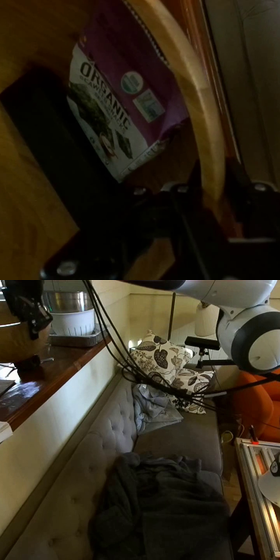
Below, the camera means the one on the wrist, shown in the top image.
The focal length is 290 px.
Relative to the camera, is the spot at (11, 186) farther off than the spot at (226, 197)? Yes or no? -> Yes.
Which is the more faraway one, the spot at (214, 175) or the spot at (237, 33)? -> The spot at (237, 33).
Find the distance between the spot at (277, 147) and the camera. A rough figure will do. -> 0.63 m.
